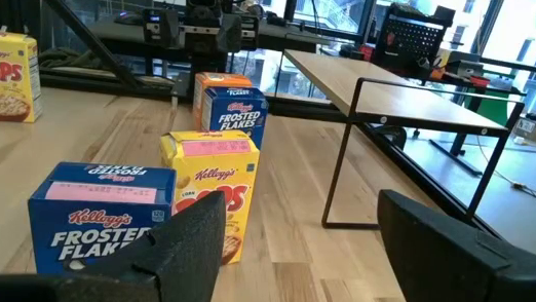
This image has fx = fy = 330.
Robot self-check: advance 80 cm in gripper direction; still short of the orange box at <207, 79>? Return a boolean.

False

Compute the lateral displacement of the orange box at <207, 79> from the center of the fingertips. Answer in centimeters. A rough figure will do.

10 cm left.

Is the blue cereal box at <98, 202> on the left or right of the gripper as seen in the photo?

Looks like left.

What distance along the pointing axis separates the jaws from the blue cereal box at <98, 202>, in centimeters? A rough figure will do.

Close to 6 cm.

